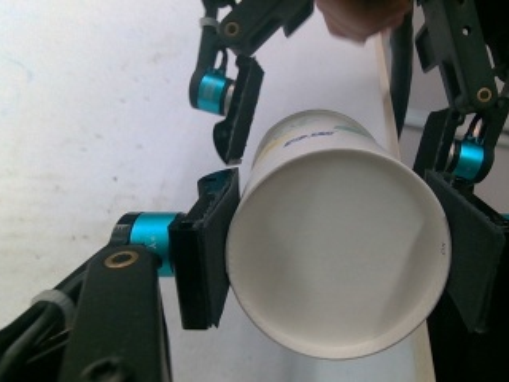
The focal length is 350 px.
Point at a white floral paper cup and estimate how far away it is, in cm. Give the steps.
Pixel: (338, 245)
Edge pixels: (239, 205), (446, 277)
Size in pixels = sqrt((446 - 239)^2 + (277 - 205)^2) = 219 px
Real size ≈ 5.4 cm
Depth = focal length * real size / size in pixels = 350 * 5.4 / 219 = 8.6 cm
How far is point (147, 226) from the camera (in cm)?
8.0
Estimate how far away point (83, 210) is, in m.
0.22
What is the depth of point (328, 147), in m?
0.08
